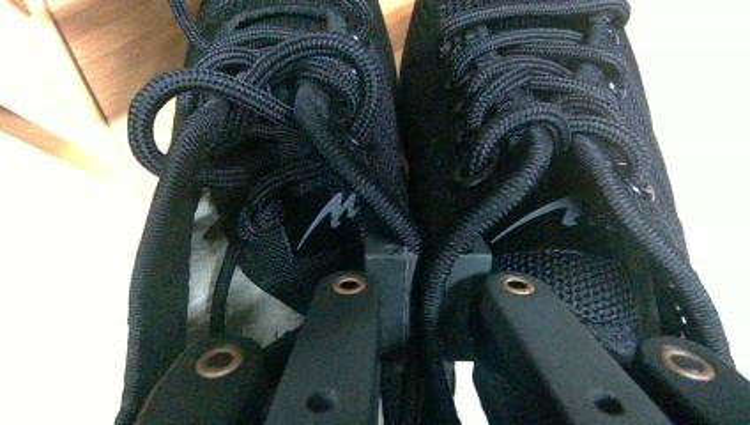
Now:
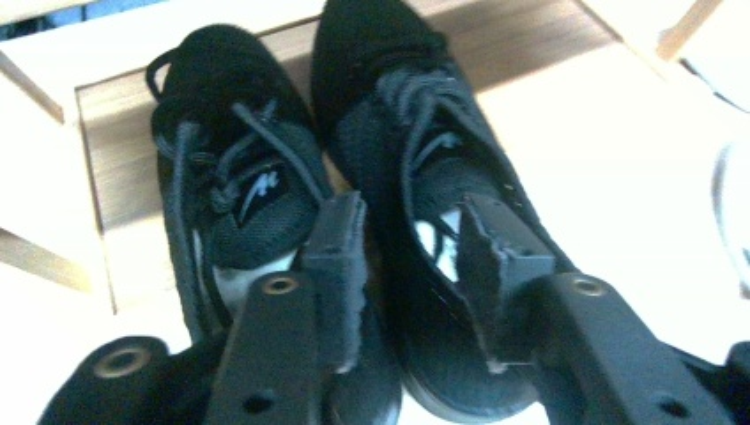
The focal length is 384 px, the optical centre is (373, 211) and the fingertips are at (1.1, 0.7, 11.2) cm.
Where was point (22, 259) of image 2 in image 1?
[21, 132]
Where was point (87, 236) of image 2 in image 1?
[93, 129]
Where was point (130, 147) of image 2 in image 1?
[113, 32]
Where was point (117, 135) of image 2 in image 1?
[95, 20]
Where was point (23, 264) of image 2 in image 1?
[23, 136]
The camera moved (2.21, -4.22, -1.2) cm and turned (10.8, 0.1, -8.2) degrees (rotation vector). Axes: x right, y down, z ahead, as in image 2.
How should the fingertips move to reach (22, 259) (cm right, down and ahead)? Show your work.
In image 1: (21, 132)
Lens distortion: small
Corrected for the turn = (21, 132) rotated by (-10.8, -0.1, 8.2) degrees = (40, 158)
Shift in y = 158 − 259 = -101 px
Pixels from centre = 158 − 211 = -53 px
Depth = (focal length × move down − pixels from centre × move ahead) ÷ shift = (384 × (-4.22) − (-53) × (-1.2)) ÷ (-101) = (-1620.48 − 63.6) ÷ (-101) = -1684.08 ÷ (-101) = 16.7 cm
Right of the camera = (x − centre x) × depth ÷ focal length = (22 − 373) × 16.7 ÷ 384 = -15.3 cm
Down from the camera = (y − centre y) × depth ÷ focal length = (259 − 211) × 16.7 ÷ 384 = 2.1 cm
Offset = (right, down, depth) − fingertips = (-15.3, 2.1, 16.7) − (1.1, 0.7, 11.2) = (-16.4, 1.4, 5.5) cm
Between the fingers? no
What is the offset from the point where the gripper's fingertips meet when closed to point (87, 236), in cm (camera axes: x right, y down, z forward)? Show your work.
In image 1: (93, 129)
Lens distortion: small
Corrected for the turn = (93, 129) rotated by (-10.8, -0.1, 8.2) degrees = (110, 165)
Shift in y = 165 − 236 = -71 px
Pixels from centre = 165 − 211 = -46 px
Depth = (focal length × move down − pixels from centre × move ahead) ÷ shift = (384 × (-4.22) − (-46) × (-1.2)) ÷ (-71) = (-1620.48 − 55.2) ÷ (-71) = -1675.68 ÷ (-71) = 23.6 cm
Right of the camera ≈ -17.7 cm
Down from the camera ≈ 1.5 cm
Offset = (right, down, depth) − fingertips = (-17.7, 1.5, 23.6) − (1.1, 0.7, 11.2) = (-18.8, 0.8, 12.4) cm
Between the fingers? no
